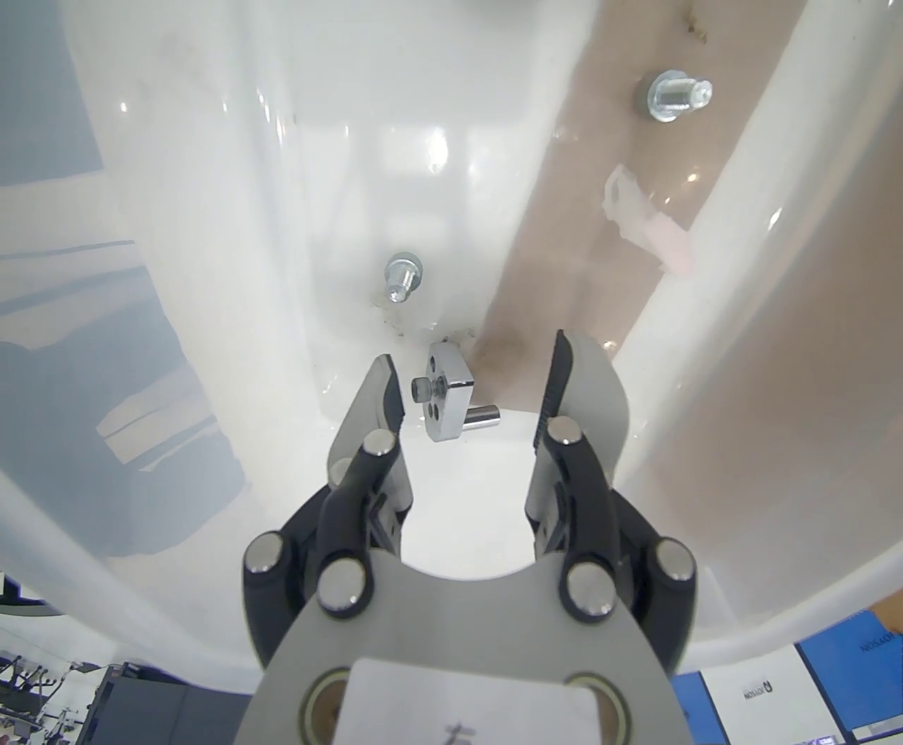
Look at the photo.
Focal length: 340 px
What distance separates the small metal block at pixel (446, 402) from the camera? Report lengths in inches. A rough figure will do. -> I'd say 5 in.
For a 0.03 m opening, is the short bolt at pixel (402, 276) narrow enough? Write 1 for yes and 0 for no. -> 1
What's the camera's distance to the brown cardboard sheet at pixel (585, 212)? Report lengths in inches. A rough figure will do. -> Approximately 5 in.
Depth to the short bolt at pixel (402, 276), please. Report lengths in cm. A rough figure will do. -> Looks like 12 cm.
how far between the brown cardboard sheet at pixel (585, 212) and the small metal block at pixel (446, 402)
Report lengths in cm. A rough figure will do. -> Best guess: 8 cm.
